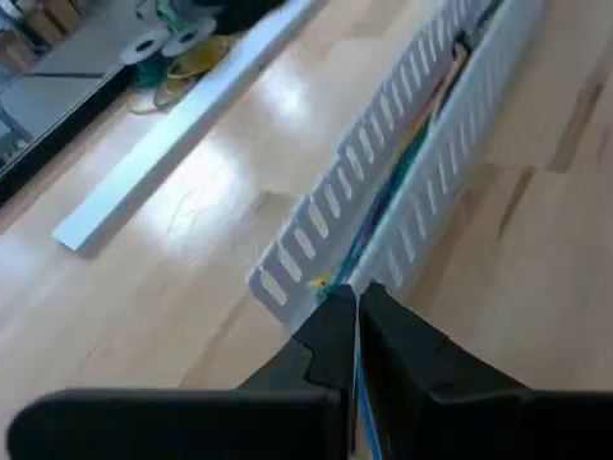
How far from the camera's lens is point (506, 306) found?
17.7cm

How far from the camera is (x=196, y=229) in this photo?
0.294 meters

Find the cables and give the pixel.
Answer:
[393,192]

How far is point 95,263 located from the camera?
0.316m

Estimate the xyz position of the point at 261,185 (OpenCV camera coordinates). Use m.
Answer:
(-0.032, -0.031, 0.295)

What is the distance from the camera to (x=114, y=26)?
4.103 metres

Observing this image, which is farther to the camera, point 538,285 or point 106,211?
point 106,211

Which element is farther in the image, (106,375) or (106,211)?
(106,211)

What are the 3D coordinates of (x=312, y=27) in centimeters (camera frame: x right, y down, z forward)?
(0.6, -20.7, 42.3)

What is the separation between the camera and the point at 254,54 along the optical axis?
1.379 ft

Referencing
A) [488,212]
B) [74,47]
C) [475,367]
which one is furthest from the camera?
[74,47]

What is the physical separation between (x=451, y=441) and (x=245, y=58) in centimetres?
43.3

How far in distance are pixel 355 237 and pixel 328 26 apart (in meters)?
0.278

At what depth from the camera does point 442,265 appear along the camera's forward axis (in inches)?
7.90

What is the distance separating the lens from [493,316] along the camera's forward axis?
17.6 cm

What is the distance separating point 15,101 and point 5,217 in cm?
393.6

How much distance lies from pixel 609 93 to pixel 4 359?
0.415 metres

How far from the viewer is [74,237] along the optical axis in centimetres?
34.2
